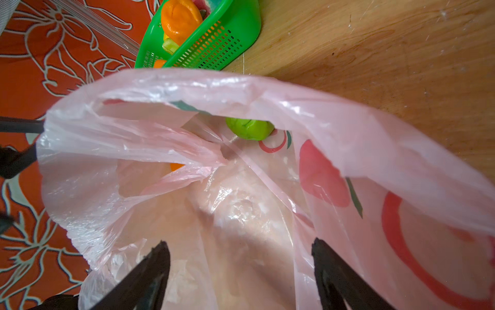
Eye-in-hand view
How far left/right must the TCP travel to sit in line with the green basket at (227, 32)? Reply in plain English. I need to move sideways to line up with the green basket at (227, 32), and the move is 0.019 metres to the left.
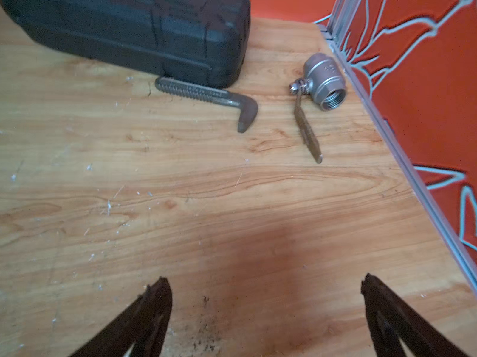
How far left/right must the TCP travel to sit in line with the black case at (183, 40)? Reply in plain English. I need to move sideways to line up with the black case at (183, 40), and the move is 0.083 metres to the left.
